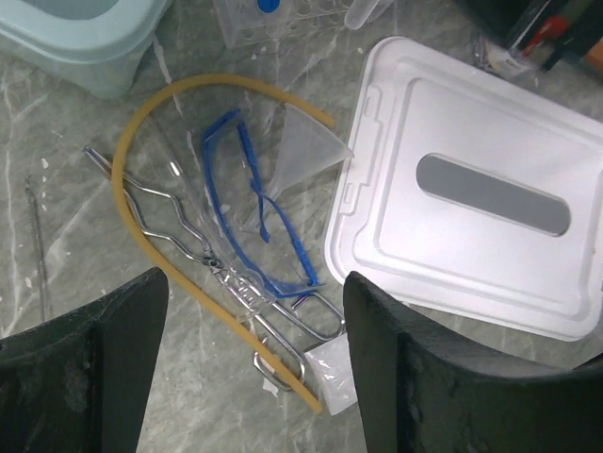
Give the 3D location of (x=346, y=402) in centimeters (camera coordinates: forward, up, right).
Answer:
(33.3, -14.3, 3.6)

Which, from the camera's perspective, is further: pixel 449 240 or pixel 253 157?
pixel 449 240

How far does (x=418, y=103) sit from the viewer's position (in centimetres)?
34.9

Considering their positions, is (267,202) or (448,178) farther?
(448,178)

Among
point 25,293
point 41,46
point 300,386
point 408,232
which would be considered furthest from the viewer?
point 408,232

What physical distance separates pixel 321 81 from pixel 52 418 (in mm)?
314

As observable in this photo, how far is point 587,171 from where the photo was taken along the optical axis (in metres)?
0.41

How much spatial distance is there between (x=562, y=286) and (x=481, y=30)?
0.30 m

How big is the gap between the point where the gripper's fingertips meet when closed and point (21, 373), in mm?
93

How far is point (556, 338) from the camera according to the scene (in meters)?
0.40

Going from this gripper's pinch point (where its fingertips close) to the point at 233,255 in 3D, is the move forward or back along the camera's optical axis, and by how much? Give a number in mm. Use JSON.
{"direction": "forward", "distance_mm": 160}

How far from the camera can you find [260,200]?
0.31m

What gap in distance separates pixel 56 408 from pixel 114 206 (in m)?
0.24

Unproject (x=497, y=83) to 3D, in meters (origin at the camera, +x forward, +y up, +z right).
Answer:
(0.374, 0.127, 0.174)

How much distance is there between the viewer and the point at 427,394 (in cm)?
7.2

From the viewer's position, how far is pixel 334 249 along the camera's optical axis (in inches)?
12.78

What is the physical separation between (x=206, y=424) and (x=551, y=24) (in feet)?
1.02

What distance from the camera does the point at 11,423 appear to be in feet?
0.19

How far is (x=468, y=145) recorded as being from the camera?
1.190ft

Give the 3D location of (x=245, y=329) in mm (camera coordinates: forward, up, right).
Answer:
(309, -79, -43)

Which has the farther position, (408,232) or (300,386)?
(408,232)

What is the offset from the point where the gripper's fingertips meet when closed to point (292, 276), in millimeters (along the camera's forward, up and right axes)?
(175, -21, 10)

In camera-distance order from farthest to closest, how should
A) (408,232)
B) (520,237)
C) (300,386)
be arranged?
1. (520,237)
2. (408,232)
3. (300,386)

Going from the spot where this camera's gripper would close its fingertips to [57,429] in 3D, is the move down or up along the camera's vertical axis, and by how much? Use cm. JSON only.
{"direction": "down", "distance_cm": 1.8}

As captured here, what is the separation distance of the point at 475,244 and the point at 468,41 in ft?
0.61

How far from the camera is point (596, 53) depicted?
401mm

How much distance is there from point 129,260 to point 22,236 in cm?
7.2
